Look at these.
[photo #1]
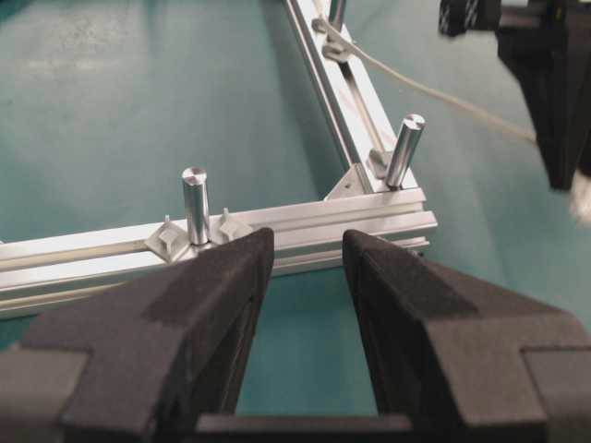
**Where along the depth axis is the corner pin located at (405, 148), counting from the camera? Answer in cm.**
Approx. 33.0 cm

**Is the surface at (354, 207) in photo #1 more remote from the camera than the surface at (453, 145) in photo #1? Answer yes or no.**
No

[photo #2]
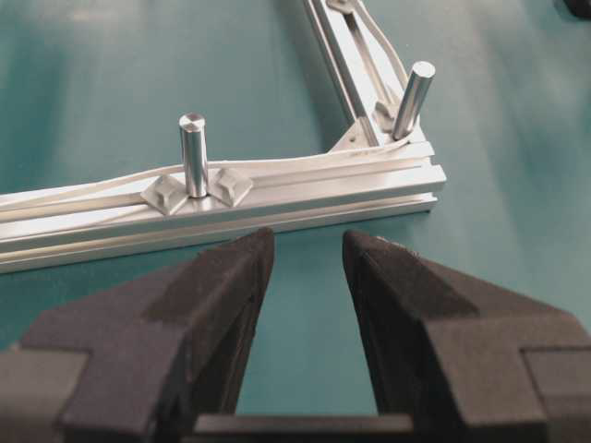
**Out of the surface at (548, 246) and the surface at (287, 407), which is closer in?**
The surface at (287, 407)

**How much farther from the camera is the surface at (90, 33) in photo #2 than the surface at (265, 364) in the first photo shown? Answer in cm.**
10.3 cm

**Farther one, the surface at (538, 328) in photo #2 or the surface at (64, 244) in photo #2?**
The surface at (64, 244) in photo #2

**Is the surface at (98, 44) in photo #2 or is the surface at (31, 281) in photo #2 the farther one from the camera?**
The surface at (98, 44) in photo #2

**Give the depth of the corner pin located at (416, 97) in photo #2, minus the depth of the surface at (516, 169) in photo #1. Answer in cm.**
-10.0 cm

